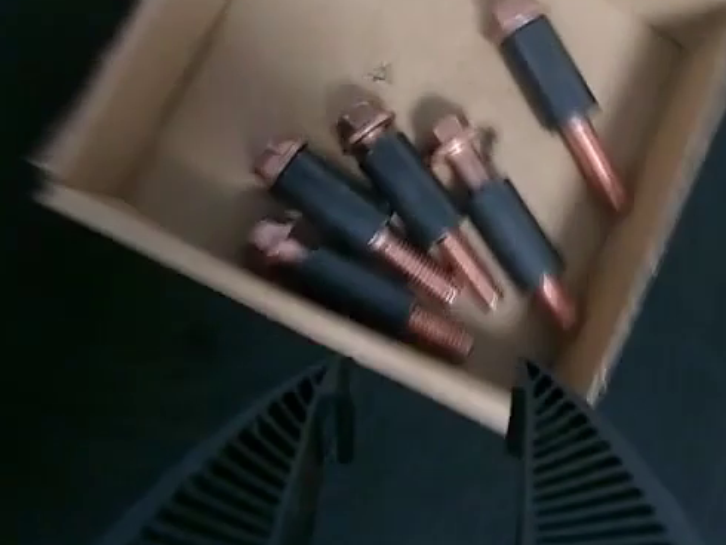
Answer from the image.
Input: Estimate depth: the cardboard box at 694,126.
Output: Around 20.7 cm
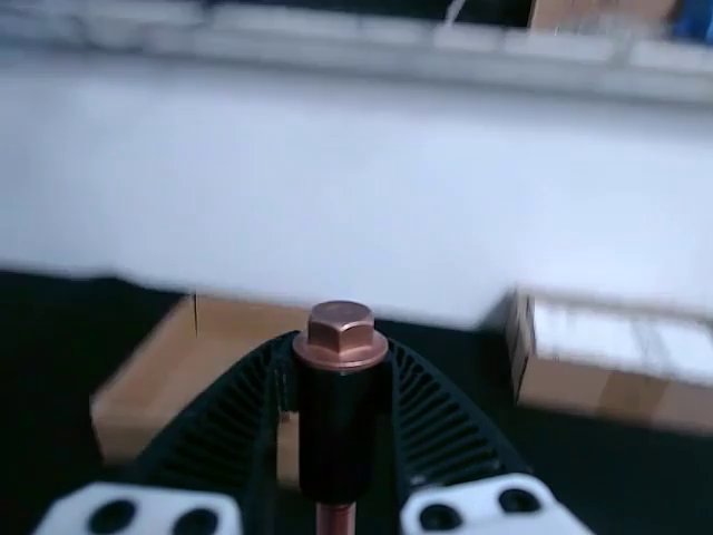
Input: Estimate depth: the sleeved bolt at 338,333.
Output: Around 11.5 cm
